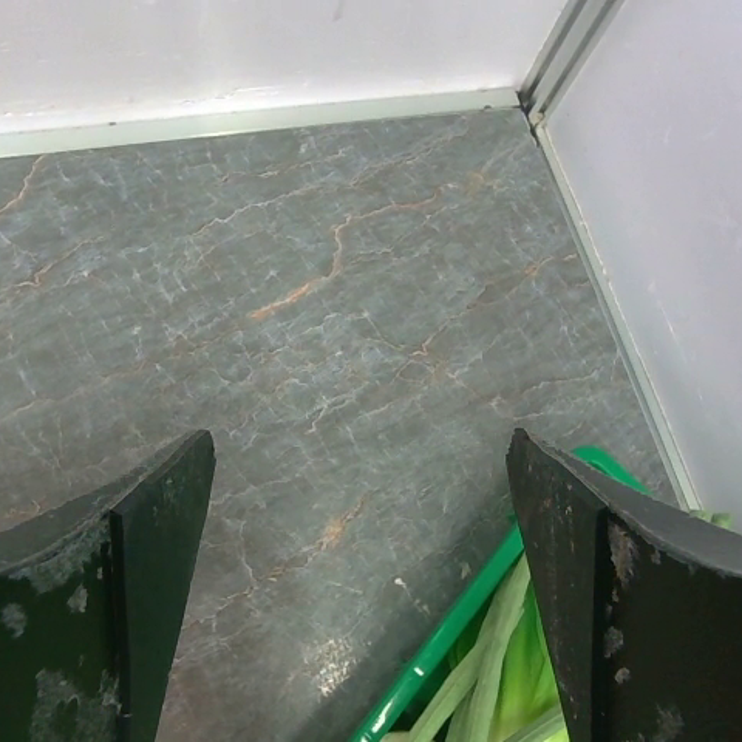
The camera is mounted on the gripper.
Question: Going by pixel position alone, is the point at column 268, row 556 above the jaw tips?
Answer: no

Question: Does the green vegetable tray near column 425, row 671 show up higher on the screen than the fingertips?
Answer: no

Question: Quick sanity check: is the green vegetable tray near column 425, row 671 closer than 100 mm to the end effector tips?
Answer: no

